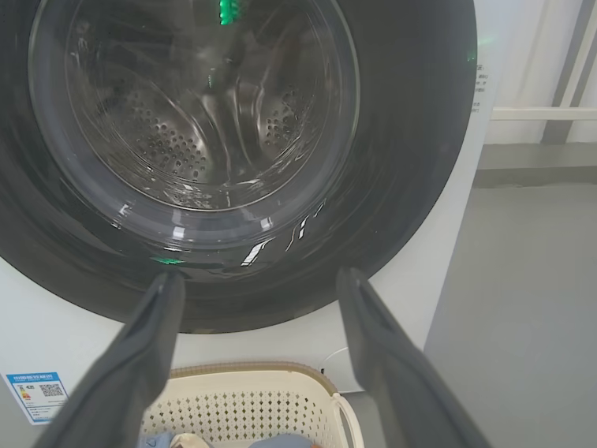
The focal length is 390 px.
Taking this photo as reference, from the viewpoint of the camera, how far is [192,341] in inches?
19.45

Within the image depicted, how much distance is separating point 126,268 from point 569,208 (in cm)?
132.3

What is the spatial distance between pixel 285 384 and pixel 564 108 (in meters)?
1.44

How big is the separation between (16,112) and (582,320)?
3.251 ft

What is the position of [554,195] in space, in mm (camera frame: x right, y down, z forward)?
(848, -95, 1335)

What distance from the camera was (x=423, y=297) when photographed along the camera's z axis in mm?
523

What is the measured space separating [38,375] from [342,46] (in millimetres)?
540

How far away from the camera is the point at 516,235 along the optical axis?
1095mm

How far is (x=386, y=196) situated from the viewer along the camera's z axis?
39.3cm

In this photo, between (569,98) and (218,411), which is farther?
(569,98)

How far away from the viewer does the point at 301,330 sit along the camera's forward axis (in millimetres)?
520

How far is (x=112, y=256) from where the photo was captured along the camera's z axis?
0.39m

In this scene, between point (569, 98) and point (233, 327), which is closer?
point (233, 327)

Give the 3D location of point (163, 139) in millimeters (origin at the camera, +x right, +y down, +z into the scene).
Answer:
(-146, -91, 407)

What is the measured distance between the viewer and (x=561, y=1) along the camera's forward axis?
4.053ft

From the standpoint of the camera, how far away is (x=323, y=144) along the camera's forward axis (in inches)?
16.31

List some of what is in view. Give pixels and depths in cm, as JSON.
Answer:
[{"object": "washing machine", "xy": [411, 279], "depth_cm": 50.3}, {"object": "steel drum", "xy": [177, 142], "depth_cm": 41.3}, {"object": "white railing", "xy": [595, 113], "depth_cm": 134.1}]
